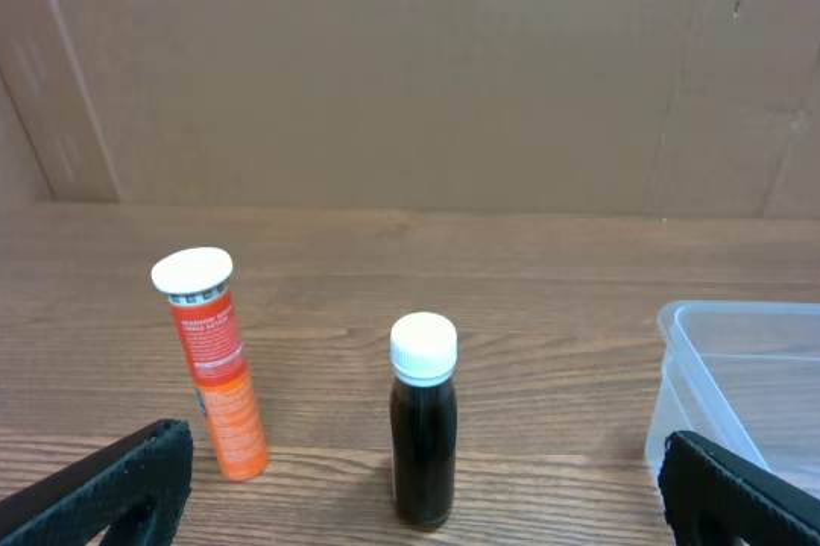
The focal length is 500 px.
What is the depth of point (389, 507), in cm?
26.4
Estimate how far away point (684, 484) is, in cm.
8.8
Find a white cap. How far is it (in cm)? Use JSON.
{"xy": [421, 334], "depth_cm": 21.4}
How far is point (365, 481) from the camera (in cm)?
27.8
